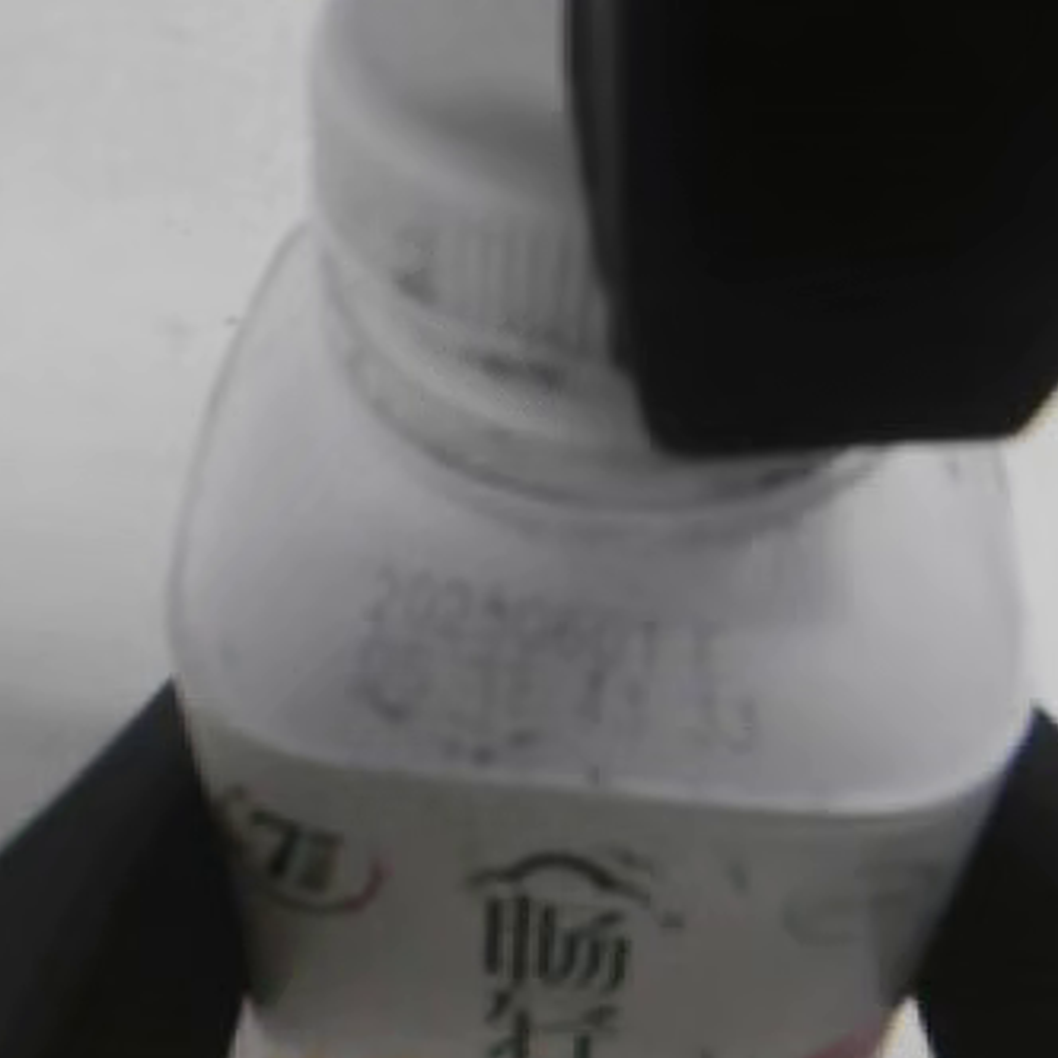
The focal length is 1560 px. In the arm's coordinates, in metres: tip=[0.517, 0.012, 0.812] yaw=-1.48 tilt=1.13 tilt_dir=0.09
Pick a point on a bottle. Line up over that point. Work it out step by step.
Bottle: at (597, 683)
Spot straight below the gripper: (583, 777)
Offset right in the image ≈ 0.001 m
Offset up in the image ≈ -0.012 m (measured in the arm's xy plane; from this camera angle, the point appears above the landing spot)
Image right, in the arm's axes = (cos(yaw), sin(yaw)) = (cos(-1.48), sin(-1.48)) = (0.091, -0.996)
Image up, in the arm's axes = (-sin(yaw), cos(yaw)) = (0.996, 0.091)
Move = offset right × image right + offset up × image up = 0.001 × (0.091, -0.996) + (-0.012) × (0.996, 0.091) = (-0.012, -0.002) m
Target = tip + move = (0.517, 0.012) + (-0.012, -0.002) = (0.505, 0.010) m
Length of the move = √((-0.012)² + (-0.002)²) = 0.012 m
Already lined up (within 0.02 m)? 0.012 < 0.02, so yes
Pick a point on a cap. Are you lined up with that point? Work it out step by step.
Cap: at (438, 81)
Spot straight below the gripper: (583, 777)
Offset right in the image ≈ -0.008 m
Offset up in the image ≈ 0.011 m
Image right, in the arm's axes = (cos(yaw), sin(yaw)) = (cos(-1.48), sin(-1.48)) = (0.091, -0.996)
Image up, in the arm's axes = (-sin(yaw), cos(yaw)) = (0.996, 0.091)
Move = offset right × image right + offset up × image up = -0.008 × (0.091, -0.996) + 0.011 × (0.996, 0.091) = (0.010, 0.009) m
Target = tip + move = (0.517, 0.012) + (0.010, 0.009) = (0.527, 0.021) m
Length of the move = √(0.010² + 0.009²) = 0.013 m
Lined up (within 0.02 m)? 0.013 < 0.02, so yes
